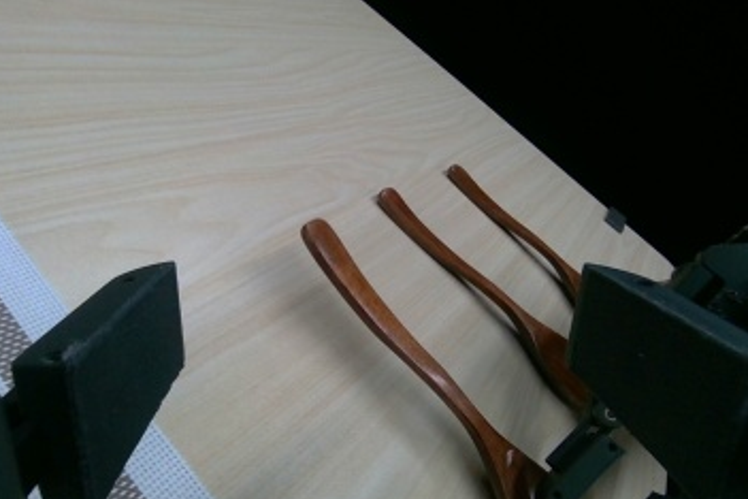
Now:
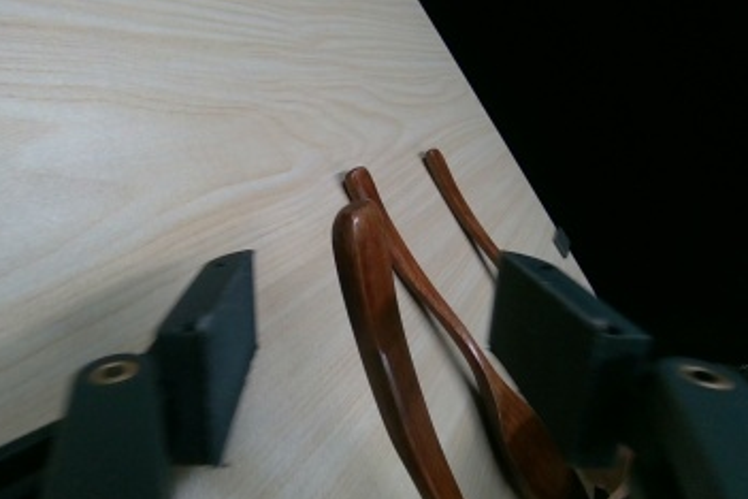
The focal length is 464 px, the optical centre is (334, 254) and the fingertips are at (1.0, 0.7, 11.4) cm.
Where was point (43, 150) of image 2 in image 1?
[191, 211]
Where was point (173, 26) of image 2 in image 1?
[245, 130]
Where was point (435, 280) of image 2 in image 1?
[469, 259]
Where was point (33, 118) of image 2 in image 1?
[183, 196]
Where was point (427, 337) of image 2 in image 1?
[464, 299]
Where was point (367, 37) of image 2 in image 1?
[385, 98]
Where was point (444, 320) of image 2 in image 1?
[482, 287]
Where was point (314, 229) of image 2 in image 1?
[358, 233]
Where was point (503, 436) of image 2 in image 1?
[546, 364]
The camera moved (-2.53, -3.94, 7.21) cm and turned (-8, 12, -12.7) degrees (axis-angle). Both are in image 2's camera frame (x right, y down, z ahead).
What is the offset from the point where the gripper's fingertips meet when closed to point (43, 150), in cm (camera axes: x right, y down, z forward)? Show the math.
In image 1: (191, 211)
Lens distortion: small
Without the rotation = (191, 211) rotated by (8, -12, 12.7) degrees = (93, 91)
Shift in y = 91 - 150 = -59 px
Pixels from centre = 91 - 254 = -163 px
Depth = (focal length × move down - pixels from centre × move ahead) / shift = (464 × (-3.94) - (-163) × 7.21) / (-59) = (-1828.16 - (-1175.23)) / (-59) = -652.93 / (-59) = 11.1 cm
Right of the camera = (x - centre x) × depth / focal length = (43 - 334) × 11.1 / 464 = -7.0 cm
Down from the camera = (y - centre y) × depth / focal length = (150 - 254) × 11.1 / 464 = -2.5 cm
From the fingertips = (right, down, depth) - fingertips = (-7.0, -2.5, 11.1) - (1.0, 0.7, 11.4) = (-8.0, -3.2, -0.3) cm
Is that point where the fingertips would close? no
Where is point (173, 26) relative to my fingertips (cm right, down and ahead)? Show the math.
In image 1: (245, 130)
Lens distortion: small
Without the rotation = (245, 130) rotated by (8, -12, 12.7) degrees = (173, 17)
Shift in y = 17 - 26 = -9 px, too small to triangulate
Depth by eye ≈ 16.9 cm
Right of the camera = (x - centre x) × depth / focal length = (173 - 334) × 16.9 / 464 = -5.9 cm
Down from the camera = (y - centre y) × depth / focal length = (26 - 254) × 16.9 / 464 = -8.3 cm
From the fingertips = (right, down, depth) - fingertips = (-5.9, -8.3, 16.9) - (1.0, 0.7, 11.4) = (-6.9, -9.0, 5.5) cm
Is that point where the fingertips would close? no
